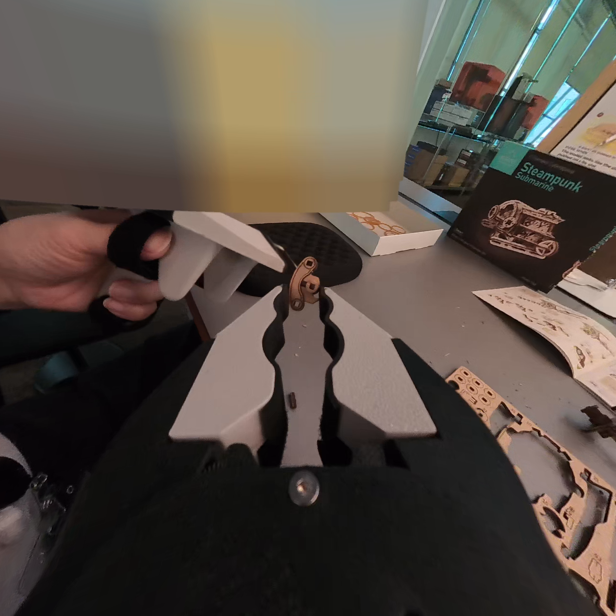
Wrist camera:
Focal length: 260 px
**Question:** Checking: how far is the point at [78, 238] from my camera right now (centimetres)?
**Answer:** Around 14.4 centimetres.

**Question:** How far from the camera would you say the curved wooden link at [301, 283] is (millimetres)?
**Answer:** 145 millimetres or so.

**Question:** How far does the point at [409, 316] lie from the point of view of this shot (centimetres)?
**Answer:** The camera is 30.2 centimetres from the point at [409, 316].

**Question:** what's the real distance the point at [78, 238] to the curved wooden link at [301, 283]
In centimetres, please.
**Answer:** roughly 12.7 centimetres

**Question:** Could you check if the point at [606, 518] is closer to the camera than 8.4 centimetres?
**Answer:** Nope

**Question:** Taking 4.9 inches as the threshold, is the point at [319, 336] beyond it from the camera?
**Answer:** Yep

